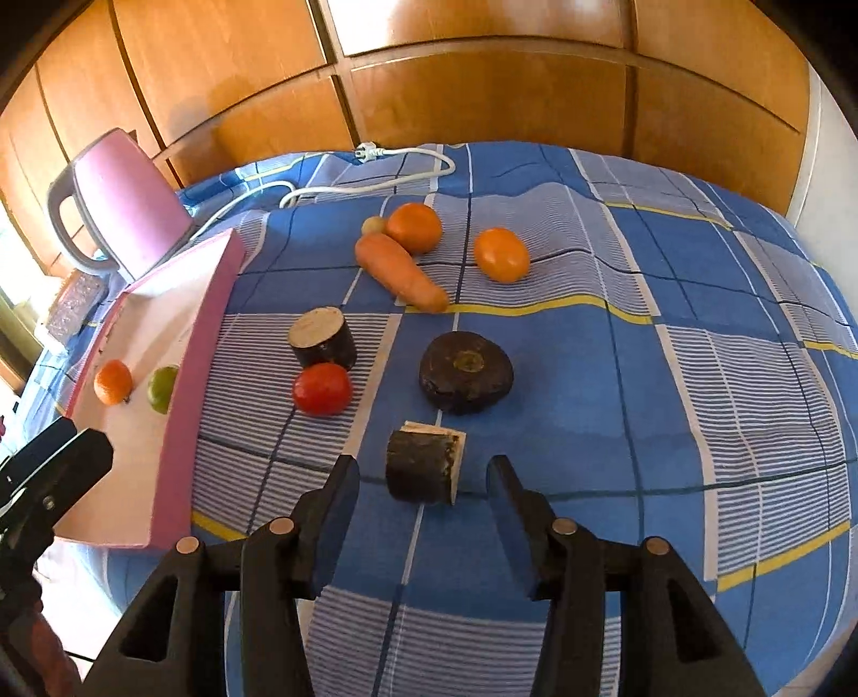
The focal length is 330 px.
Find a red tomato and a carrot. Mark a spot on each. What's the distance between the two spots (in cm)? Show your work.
Red tomato: pixel (323, 385), depth ≈ 15.3 cm
Carrot: pixel (379, 255), depth ≈ 20.8 cm
Gap across the image ≈ 8.7 cm
Depth gap = 20.8 - 15.3 = 5.5 cm
Straight-line distance = sqrt(gap across the image^2 + depth gap^2) = sqrt(8.7^2 + 5.5^2) = 10.3 cm
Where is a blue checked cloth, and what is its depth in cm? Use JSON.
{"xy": [683, 398], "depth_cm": 13.2}
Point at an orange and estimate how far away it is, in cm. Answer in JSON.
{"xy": [502, 255], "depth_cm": 18.8}
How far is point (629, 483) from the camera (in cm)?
11.2
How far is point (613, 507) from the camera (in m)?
0.108
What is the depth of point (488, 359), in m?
0.146
